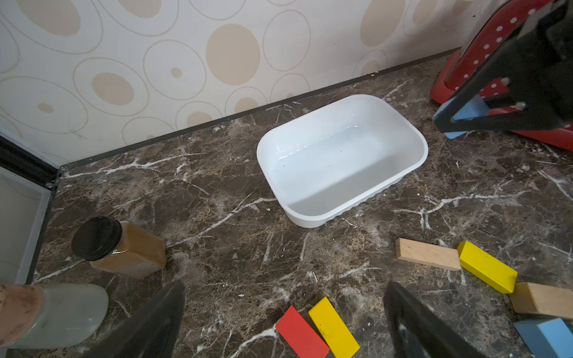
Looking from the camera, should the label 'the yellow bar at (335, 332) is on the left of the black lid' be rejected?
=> Yes
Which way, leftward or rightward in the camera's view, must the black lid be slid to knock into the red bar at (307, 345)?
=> Rightward
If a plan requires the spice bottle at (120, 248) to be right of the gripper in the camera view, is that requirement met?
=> No
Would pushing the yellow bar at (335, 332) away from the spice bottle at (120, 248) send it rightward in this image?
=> Yes
